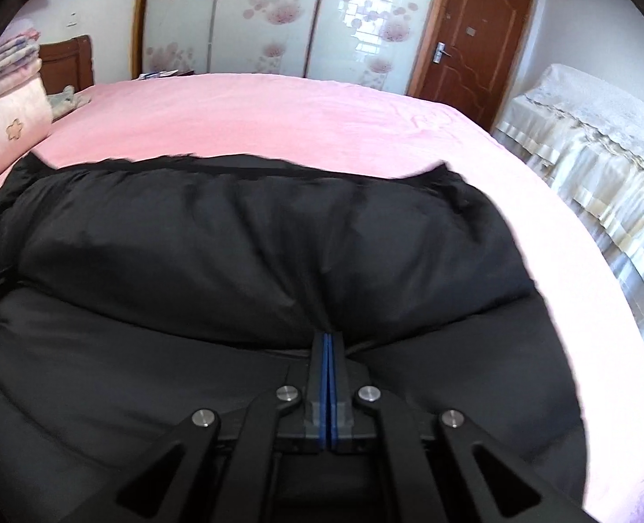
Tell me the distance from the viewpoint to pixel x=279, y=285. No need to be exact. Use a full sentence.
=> From the look of it, pixel x=279, y=285 is 129 mm from the camera.
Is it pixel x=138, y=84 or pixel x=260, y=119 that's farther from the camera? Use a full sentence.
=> Comparing pixel x=260, y=119 and pixel x=138, y=84, the more distant object is pixel x=138, y=84.
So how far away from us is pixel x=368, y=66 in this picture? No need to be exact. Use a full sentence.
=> The camera sees pixel x=368, y=66 at a depth of 1400 mm.
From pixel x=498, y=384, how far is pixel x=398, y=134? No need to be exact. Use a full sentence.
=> The vector from pixel x=498, y=384 to pixel x=398, y=134 has a length of 524 mm.
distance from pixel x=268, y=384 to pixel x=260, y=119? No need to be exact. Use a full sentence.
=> The direct distance between pixel x=268, y=384 and pixel x=260, y=119 works out to 491 mm.
